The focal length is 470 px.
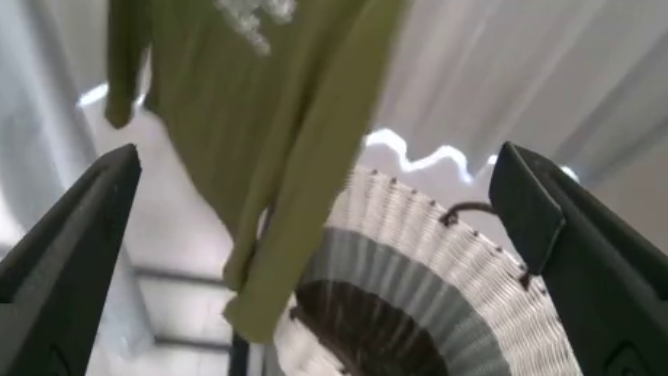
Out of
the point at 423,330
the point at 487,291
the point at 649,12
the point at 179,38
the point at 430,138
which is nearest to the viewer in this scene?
the point at 179,38

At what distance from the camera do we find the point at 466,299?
0.798 meters

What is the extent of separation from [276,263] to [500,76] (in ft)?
3.275

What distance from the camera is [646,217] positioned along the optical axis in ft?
3.620

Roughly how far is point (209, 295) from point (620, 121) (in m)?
1.167

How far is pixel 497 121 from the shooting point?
1356 millimetres

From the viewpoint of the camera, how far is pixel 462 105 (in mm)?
1313

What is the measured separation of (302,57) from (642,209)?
1062 mm

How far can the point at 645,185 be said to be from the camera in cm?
111.8

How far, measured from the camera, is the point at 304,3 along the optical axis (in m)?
0.335

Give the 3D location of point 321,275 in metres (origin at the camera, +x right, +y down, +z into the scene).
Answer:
(-0.026, 0.169, 0.927)

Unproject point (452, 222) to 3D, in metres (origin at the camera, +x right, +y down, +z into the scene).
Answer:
(0.174, 0.051, 0.726)

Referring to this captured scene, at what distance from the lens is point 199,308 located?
0.982 metres

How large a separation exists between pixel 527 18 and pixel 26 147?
1.072 m

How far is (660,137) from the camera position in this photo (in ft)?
3.622

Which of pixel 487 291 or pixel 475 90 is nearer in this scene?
pixel 487 291

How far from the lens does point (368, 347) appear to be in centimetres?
94.3

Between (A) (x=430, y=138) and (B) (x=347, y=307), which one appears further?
(A) (x=430, y=138)

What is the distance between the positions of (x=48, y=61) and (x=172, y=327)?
0.751 metres

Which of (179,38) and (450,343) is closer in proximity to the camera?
(179,38)

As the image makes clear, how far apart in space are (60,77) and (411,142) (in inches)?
47.38

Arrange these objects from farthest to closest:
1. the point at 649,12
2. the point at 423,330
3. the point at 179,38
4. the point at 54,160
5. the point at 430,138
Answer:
the point at 430,138 > the point at 649,12 > the point at 423,330 > the point at 179,38 > the point at 54,160

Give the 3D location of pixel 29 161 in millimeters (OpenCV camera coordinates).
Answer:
(-244, -21, 349)
